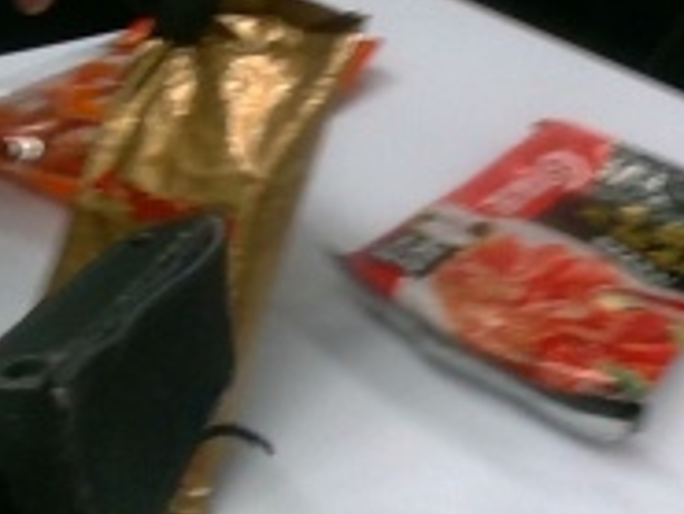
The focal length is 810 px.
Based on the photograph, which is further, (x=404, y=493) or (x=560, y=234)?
(x=560, y=234)

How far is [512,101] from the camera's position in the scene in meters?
0.55

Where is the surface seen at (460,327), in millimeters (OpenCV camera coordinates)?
(47, 28, 317)

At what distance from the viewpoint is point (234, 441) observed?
31.9cm

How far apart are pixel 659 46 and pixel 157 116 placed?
1527 millimetres

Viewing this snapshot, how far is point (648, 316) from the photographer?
32.4cm

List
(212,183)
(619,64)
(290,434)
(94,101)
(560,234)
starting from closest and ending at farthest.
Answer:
(212,183) < (290,434) < (560,234) < (94,101) < (619,64)

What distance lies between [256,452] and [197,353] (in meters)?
0.24

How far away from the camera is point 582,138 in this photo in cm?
44.5

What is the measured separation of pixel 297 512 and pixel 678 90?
162.4 centimetres

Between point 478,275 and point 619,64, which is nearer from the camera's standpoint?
point 478,275

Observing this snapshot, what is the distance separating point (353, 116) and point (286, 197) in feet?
0.83

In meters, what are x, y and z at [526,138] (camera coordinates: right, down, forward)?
(0.113, -0.072, 0.478)

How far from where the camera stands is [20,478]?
0.07m

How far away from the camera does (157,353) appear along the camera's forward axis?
0.259 ft

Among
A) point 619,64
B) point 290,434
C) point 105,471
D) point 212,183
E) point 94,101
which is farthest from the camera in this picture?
point 619,64

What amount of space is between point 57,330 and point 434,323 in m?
0.26

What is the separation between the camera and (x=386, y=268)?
0.34 meters

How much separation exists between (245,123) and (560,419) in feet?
0.52

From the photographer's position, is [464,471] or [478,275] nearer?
[464,471]

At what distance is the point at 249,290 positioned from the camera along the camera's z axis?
11.29 inches

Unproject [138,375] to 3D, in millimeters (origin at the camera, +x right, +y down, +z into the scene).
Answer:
(-18, 10, 76)

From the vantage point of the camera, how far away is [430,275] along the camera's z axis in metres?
0.34
